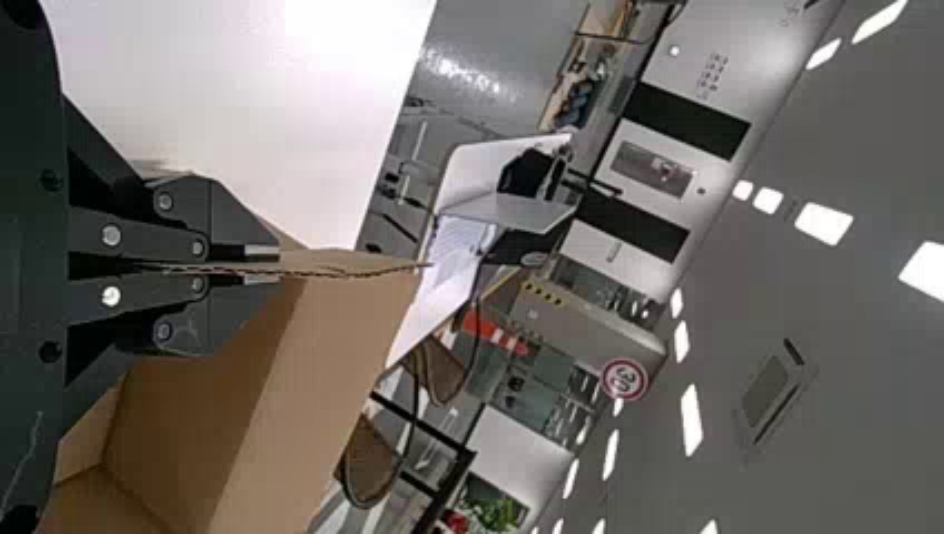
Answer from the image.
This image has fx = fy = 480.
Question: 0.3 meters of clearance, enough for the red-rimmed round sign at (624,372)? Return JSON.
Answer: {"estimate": false}

